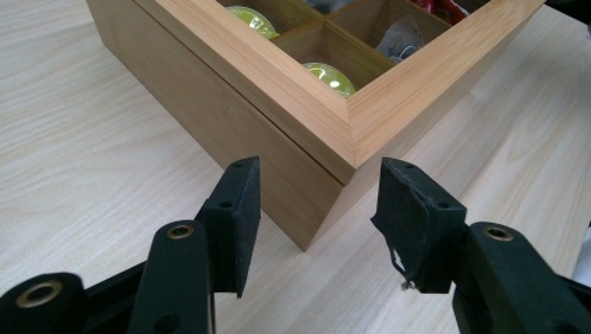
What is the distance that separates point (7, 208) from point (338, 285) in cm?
18.2

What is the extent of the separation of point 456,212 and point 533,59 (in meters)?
0.368

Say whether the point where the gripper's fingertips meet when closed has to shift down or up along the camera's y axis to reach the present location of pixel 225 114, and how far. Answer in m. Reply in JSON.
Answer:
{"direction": "up", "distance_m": 0.033}

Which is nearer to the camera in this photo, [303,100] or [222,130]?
[303,100]

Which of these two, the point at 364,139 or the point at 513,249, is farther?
the point at 364,139

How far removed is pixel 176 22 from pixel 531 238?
0.249 metres

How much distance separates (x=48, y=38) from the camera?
9.25 inches

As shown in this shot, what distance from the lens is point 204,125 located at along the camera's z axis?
0.579ft

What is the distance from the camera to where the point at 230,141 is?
161mm

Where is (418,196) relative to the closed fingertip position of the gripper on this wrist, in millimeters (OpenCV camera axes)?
(22, 0, -37)

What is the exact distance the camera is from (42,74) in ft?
0.703

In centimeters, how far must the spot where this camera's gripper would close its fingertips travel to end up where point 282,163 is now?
2.7

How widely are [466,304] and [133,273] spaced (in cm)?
7.5

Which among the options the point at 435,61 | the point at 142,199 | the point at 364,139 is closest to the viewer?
the point at 364,139

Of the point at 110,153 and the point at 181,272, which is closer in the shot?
the point at 181,272

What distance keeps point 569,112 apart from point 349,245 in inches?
10.71

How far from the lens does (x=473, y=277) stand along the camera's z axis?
67 mm

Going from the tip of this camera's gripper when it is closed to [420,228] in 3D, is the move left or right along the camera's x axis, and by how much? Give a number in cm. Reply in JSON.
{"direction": "right", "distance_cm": 2.2}

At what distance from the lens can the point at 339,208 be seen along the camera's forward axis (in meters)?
0.146

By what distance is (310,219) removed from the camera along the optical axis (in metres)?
0.143

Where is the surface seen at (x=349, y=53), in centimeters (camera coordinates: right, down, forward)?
(3.0, -6.5, 17.1)

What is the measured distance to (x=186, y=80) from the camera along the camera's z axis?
0.160m

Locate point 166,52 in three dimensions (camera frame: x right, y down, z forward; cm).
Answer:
(-6.8, -6.1, 16.0)

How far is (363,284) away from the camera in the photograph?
0.167 metres

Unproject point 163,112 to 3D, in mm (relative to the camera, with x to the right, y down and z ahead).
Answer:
(-93, -39, 212)

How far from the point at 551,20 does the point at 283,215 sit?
0.464m

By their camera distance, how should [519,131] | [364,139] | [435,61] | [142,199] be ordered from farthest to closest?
[519,131]
[142,199]
[435,61]
[364,139]
